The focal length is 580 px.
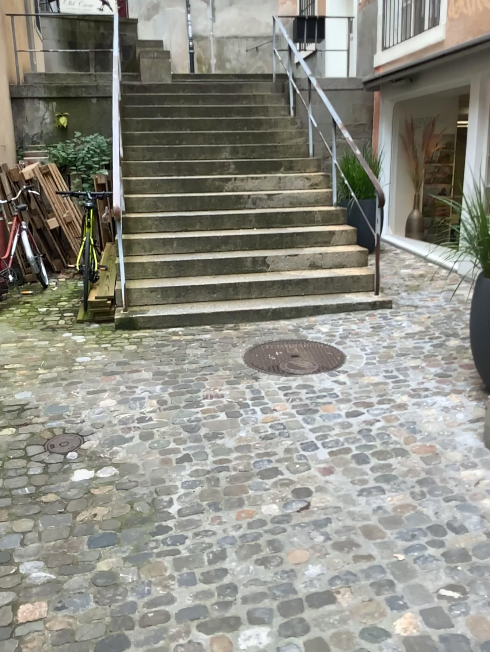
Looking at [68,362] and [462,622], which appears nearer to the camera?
[462,622]

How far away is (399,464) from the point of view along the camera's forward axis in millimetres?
2719

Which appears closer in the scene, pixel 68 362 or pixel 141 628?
pixel 141 628

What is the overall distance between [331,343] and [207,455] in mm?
1708

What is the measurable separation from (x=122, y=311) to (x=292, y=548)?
3048 millimetres

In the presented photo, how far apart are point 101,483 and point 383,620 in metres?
1.35

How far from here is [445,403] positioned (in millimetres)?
3259

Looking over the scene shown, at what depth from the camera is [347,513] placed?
2395mm

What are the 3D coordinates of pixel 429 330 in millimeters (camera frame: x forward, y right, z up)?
(4442, 1407, -31)

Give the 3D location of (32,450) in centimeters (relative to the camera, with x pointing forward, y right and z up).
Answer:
(291, -106, -62)

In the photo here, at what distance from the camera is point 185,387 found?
362 centimetres

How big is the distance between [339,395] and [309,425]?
0.41m

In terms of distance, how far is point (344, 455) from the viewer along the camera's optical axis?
111 inches

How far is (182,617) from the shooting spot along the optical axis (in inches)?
76.1

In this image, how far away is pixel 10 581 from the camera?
2080mm

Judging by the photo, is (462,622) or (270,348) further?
(270,348)

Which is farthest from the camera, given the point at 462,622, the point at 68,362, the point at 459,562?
the point at 68,362

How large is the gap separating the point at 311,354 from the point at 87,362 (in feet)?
5.07

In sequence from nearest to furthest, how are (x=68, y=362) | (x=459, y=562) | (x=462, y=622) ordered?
(x=462, y=622) < (x=459, y=562) < (x=68, y=362)

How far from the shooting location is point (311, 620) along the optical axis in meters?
1.90

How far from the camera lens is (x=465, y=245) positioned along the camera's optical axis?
331 centimetres

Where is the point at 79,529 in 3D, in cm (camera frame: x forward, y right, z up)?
(235, -67, -82)

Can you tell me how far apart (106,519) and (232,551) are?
56 centimetres
